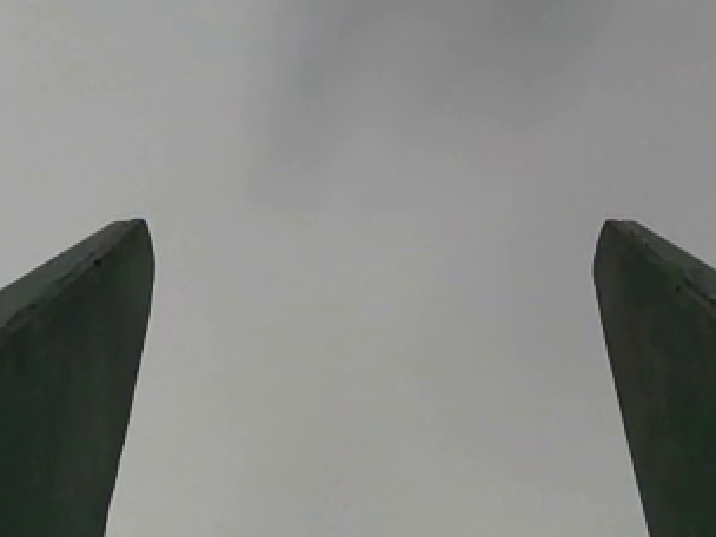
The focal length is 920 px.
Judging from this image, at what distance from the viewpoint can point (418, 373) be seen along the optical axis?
0.26 meters

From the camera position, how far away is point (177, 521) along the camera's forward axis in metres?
0.29

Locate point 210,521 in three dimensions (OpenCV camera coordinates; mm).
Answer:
(-45, 77, 293)

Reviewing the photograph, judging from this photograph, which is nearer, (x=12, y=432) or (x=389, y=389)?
(x=12, y=432)

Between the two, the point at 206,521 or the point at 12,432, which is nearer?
the point at 12,432

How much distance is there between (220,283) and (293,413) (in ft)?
0.15

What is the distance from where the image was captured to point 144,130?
0.765 feet

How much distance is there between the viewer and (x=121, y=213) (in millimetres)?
245

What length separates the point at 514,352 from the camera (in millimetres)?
252

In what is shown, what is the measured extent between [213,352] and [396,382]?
2.05 inches

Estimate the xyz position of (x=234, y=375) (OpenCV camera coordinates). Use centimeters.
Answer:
(-3.5, 3.0, 26.6)

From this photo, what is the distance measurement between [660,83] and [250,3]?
99 millimetres

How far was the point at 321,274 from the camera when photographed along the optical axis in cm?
24.7

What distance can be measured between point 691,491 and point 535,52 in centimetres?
12.6

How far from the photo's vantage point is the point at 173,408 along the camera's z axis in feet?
0.90

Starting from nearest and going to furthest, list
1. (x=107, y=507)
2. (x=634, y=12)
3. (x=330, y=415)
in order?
(x=107, y=507), (x=634, y=12), (x=330, y=415)

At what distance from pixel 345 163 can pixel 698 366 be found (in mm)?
135

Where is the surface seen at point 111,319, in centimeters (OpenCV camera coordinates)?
(-3.3, 0.7, 12.4)

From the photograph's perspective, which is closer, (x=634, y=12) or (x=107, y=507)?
(x=107, y=507)

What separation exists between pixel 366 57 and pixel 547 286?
3.01 inches

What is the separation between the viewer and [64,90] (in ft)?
0.76

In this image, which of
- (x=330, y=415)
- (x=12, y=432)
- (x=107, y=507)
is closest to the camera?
(x=12, y=432)

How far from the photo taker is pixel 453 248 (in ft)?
0.79
